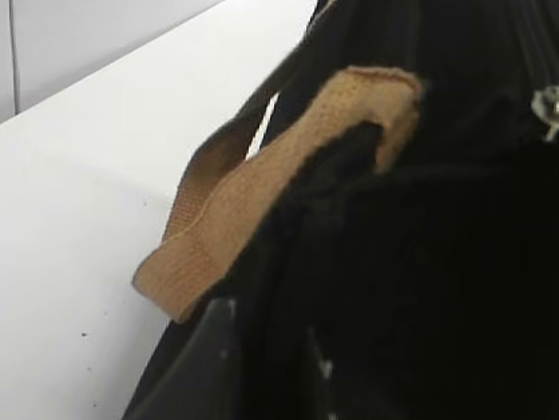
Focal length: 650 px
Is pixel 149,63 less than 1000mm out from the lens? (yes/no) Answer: yes
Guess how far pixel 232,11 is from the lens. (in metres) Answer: It's about 0.847m away.
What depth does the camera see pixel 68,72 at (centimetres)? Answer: 63.5cm, roughly.
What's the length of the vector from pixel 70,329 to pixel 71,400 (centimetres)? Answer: Best guess: 4.8cm.
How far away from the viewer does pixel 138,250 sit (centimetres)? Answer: The camera is 45.4cm from pixel 138,250.
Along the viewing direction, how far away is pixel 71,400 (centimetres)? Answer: I'd say 35.4cm.
